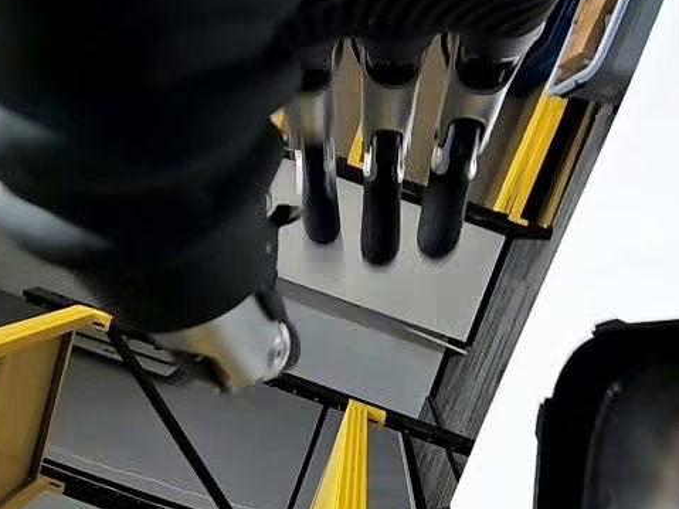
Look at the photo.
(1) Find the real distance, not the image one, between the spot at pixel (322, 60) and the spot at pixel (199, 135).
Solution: Around 5 centimeters, point to point.
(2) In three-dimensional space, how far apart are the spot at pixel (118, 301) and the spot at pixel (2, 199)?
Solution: Approximately 3 centimeters.
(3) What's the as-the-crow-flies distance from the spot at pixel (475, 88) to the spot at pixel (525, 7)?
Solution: approx 4 centimeters
